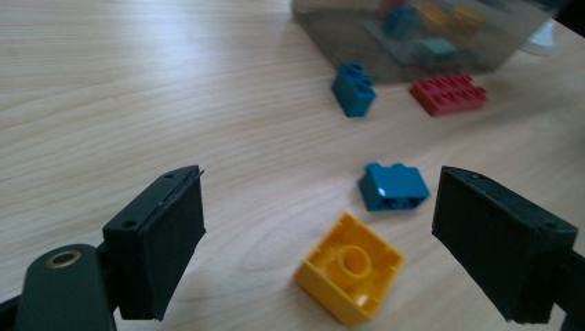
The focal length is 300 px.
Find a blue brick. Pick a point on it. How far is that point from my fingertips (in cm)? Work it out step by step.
Where the fingertips would meet: pixel (319, 182), depth ≈ 11.2 cm
Blue brick: pixel (353, 93), depth ≈ 19.6 cm
Forward = object depth - fingertip depth = 19.6 - 11.2 = 8.4 cm
Right of the fingertips ≈ 3.0 cm
Down from the fingertips ≈ -5.4 cm
Distance = √(forward² + right² + down²) = √(8.4² + 3.0² + (-5.4)²) = 10.4 cm
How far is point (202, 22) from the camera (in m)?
0.234
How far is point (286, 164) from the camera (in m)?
0.167
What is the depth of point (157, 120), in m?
0.164
